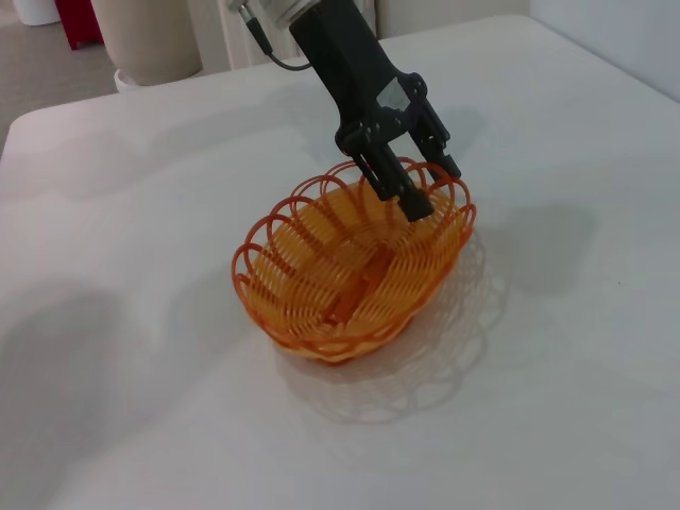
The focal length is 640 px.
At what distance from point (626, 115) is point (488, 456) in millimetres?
365

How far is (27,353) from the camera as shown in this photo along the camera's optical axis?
0.390 meters

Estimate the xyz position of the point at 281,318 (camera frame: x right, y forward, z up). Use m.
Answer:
(-0.039, 0.375, -0.036)

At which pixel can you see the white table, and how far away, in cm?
(594, 350), 34.5 cm

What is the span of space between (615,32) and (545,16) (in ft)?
0.400

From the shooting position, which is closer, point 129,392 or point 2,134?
point 129,392

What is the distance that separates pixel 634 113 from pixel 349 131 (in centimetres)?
31.2

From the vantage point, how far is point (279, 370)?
358 millimetres

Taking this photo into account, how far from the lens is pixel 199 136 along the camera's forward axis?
23.56 inches

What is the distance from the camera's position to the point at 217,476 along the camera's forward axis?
0.309 m

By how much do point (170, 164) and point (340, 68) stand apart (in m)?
0.267

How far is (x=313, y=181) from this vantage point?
48.5 cm

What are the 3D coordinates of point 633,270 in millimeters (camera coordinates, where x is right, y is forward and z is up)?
(173, 391, -8)

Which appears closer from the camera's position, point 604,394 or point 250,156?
point 604,394

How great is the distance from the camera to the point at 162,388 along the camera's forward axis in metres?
0.357

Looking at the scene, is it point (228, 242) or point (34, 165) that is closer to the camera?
point (228, 242)

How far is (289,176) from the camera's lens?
0.524 meters

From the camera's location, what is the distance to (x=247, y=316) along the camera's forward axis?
1.301ft
